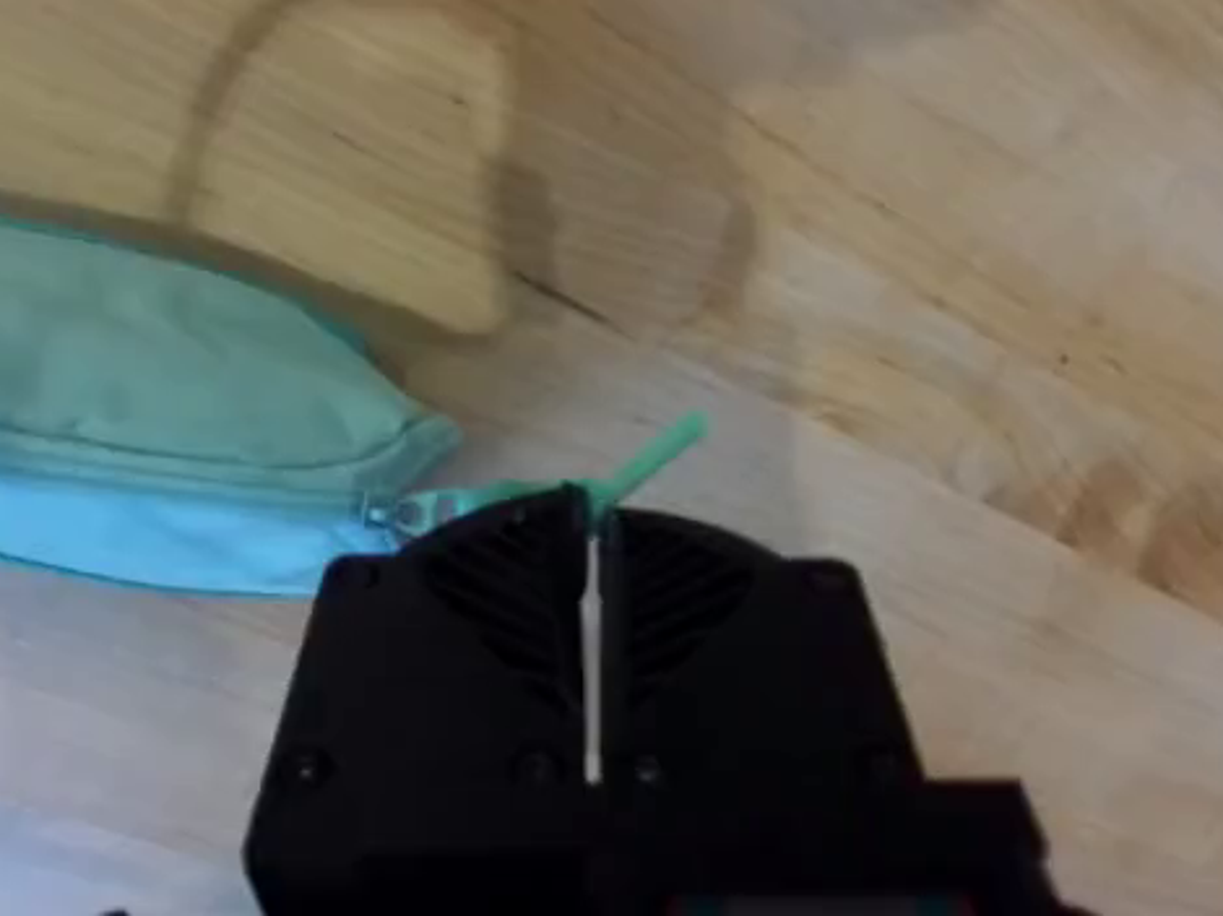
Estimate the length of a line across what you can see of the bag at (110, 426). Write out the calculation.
True size ≈ 8.4 cm
Opposite edges: (79, 571), (147, 256)
Size in pixels = √((147 - 79)² + (571 - 256)²) = 322 px
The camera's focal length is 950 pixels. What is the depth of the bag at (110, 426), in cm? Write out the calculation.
Depth = focal length · true size / size in pixels = 950 · 8.4 / 322 = 24.8 cm
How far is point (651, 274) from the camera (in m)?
0.263
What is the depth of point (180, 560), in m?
0.247
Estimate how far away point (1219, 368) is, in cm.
29.3
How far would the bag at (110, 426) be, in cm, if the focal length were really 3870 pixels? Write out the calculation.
Depth = focal length · true size / size in pixels = 3870 · 8.4 / 322 = 101.0 cm
